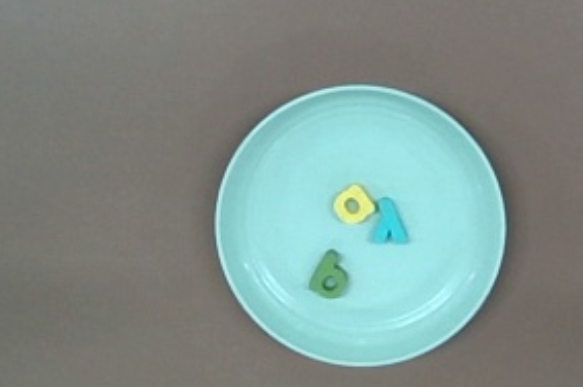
How far does the blue plate @ (406, 297) lie from the point of view of this shot?
1) 57cm
2) 224cm
3) 113cm

1

More than 15cm wide: is that true of the blue plate @ (406, 297)?
1) Yes
2) No

1

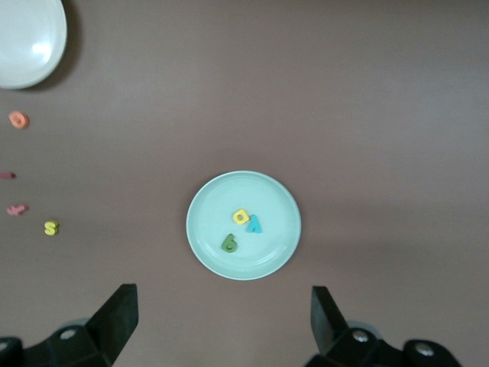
How far does the blue plate @ (262, 252) lie from the point of view of this shot?
1) 54cm
2) 31cm
3) 18cm

1

